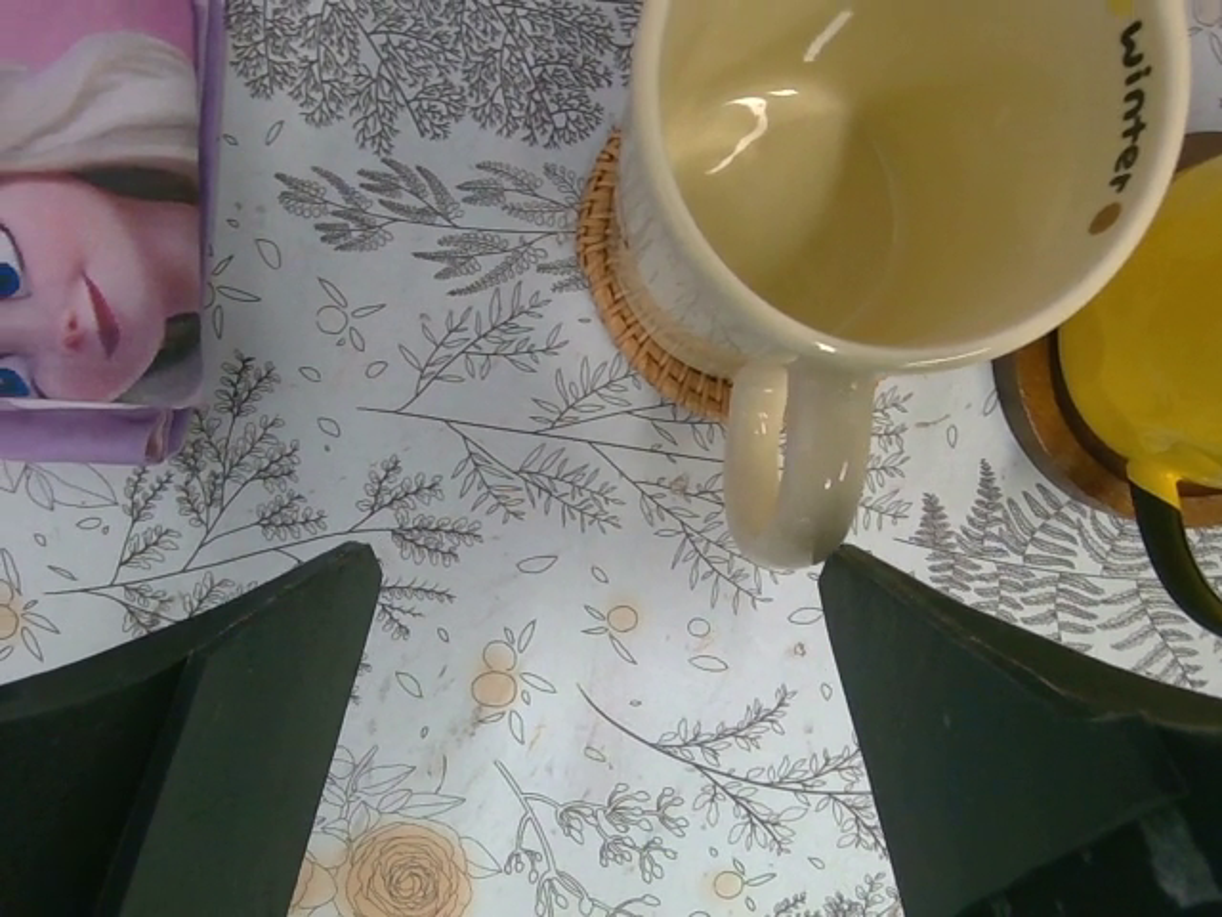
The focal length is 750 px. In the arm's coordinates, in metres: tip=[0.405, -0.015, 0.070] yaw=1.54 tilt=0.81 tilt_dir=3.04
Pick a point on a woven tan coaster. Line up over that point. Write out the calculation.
Woven tan coaster: pixel (701, 392)
Spot straight below the gripper: (584, 519)
Offset right in the picture ≈ 0.032 m
Offset up in the picture ≈ 0.035 m
Picture right, in the arm's axes = (cos(yaw), sin(yaw)) = (cos(1.54), sin(1.54)) = (0.031, 1.000)
Picture up, in the arm's axes = (-sin(yaw), cos(yaw)) = (-1.000, 0.031)
Move = offset right × picture right + offset up × picture up = 0.032 × (0.031, 1.000) + 0.035 × (-1.000, 0.031) = (-0.034, 0.033) m
New position = tip + move = (0.405, -0.015) + (-0.034, 0.033) = (0.371, 0.018) m
Distance to move = √((-0.034)² + 0.033²) = 0.047 m
Lined up already (within 0.02 m)? 0.047 ≥ 0.02, so no
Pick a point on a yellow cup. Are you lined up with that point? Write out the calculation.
Yellow cup: pixel (1142, 348)
Spot straight below the gripper: (584, 519)
Offset right in the picture ≈ 0.127 m
Offset up in the picture ≈ 0.045 m
Picture right, in the arm's axes = (cos(yaw), sin(yaw)) = (cos(1.54), sin(1.54)) = (0.031, 1.000)
Picture up, in the arm's axes = (-sin(yaw), cos(yaw)) = (-1.000, 0.031)
Move = offset right × picture right + offset up × picture up = 0.127 × (0.031, 1.000) + 0.045 × (-1.000, 0.031) = (-0.041, 0.128) m
New position = tip + move = (0.405, -0.015) + (-0.041, 0.128) = (0.364, 0.113) m
Distance to move = √((-0.041)² + 0.128²) = 0.134 m
Lined up (within 0.02 m)? 0.134 ≥ 0.02, so no
